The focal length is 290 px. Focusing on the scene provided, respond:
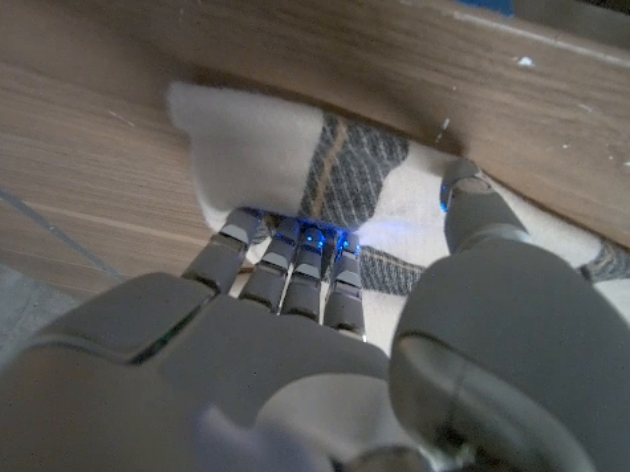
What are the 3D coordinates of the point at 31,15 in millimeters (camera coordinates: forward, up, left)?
(117, 75, 105)

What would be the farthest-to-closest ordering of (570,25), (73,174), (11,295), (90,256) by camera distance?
(11,295) > (90,256) > (73,174) > (570,25)

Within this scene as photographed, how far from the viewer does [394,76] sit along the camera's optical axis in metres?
0.11

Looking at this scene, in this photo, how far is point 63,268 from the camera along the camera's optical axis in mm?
442

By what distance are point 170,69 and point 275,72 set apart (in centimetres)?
4.4

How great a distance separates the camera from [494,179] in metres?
0.14

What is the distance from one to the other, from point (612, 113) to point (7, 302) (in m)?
0.77

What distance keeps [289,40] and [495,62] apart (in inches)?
2.76

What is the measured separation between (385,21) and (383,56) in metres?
0.01

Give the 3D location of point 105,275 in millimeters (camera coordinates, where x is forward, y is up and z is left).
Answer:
(437, -53, 301)

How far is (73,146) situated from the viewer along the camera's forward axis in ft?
0.59

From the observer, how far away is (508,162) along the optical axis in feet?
0.43

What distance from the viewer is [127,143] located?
17.0 centimetres

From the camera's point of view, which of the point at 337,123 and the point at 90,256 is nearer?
the point at 337,123

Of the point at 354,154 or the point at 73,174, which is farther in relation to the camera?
the point at 73,174

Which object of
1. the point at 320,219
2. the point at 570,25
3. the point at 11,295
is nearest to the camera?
the point at 570,25

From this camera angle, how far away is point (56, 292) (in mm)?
611

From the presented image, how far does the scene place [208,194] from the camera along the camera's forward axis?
0.16 metres

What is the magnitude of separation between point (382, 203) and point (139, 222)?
0.21m

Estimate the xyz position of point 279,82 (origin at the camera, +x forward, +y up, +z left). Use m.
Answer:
(0.120, 0.056, 0.014)

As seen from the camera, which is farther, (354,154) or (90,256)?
(90,256)

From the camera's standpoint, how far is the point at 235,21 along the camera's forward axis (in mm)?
104

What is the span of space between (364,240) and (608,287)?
15.5cm
